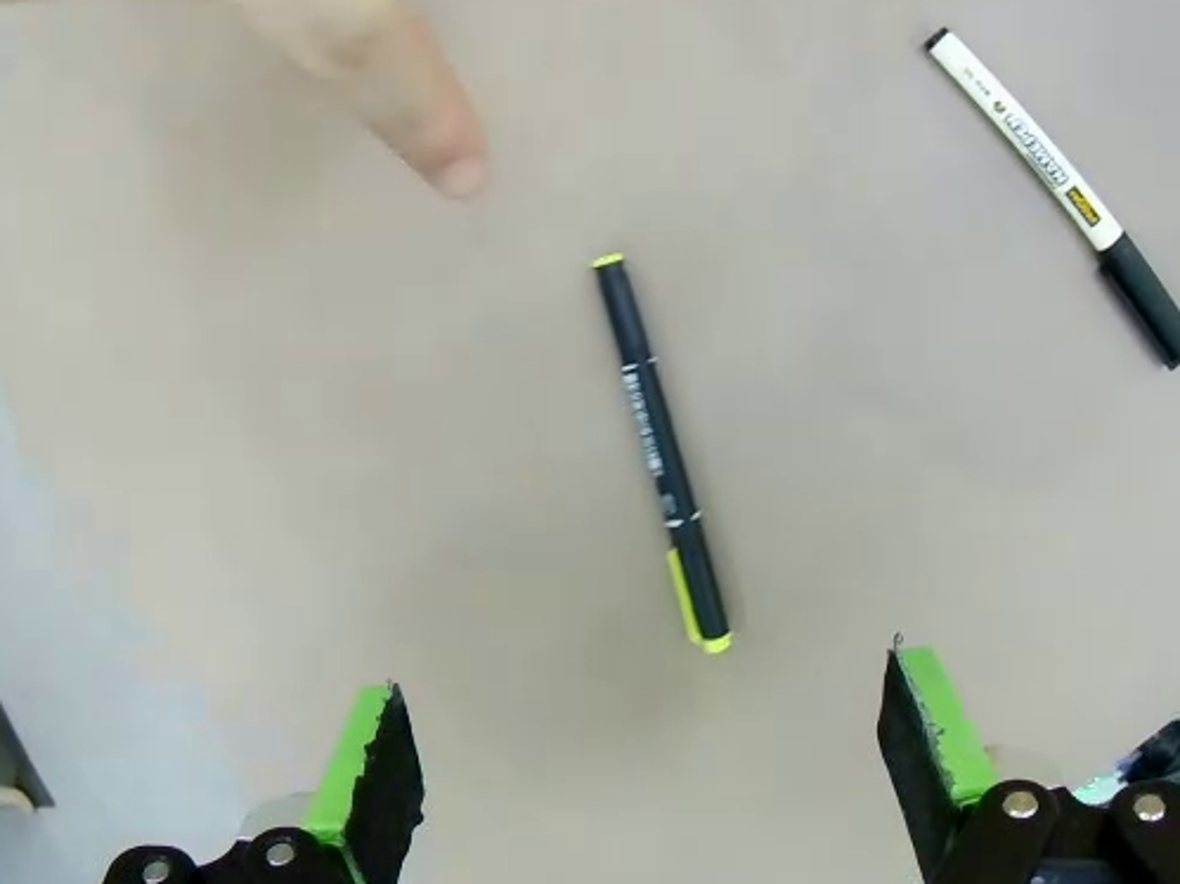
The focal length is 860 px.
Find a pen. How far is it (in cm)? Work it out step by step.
Pixel: (691, 570)
Edge pixels: (612, 256), (713, 652)
Apparent span = √((713 − 612)² + (652 − 256)²) = 409 px
True span ≈ 13.2 cm
Distance from the camera = focal length × true span / apparent span = 860 × 13.2 / 409 = 27.8 cm
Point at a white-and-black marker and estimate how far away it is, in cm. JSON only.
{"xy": [1122, 263], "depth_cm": 23.4}
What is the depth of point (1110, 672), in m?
0.270
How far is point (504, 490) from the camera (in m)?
0.284
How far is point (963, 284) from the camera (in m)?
0.252
